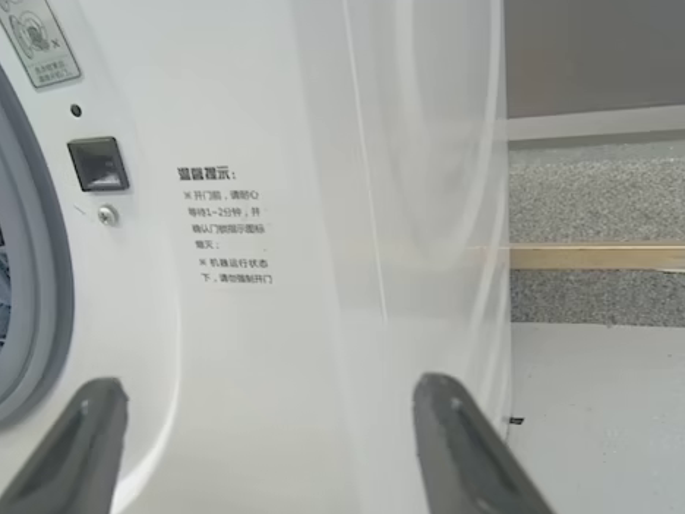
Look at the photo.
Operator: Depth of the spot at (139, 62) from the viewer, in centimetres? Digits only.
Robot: 24.2
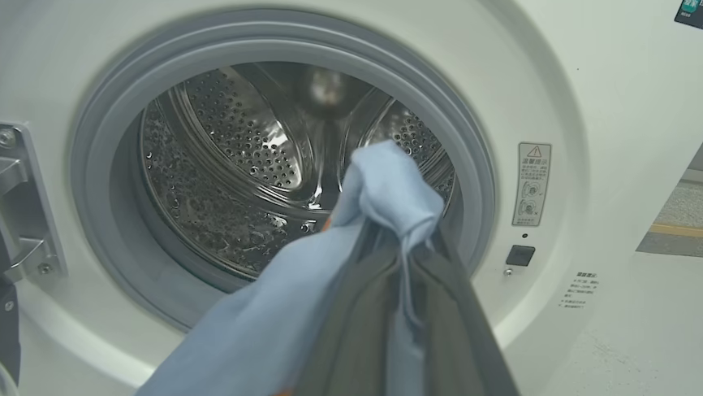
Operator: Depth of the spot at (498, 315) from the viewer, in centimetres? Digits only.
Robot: 40.2
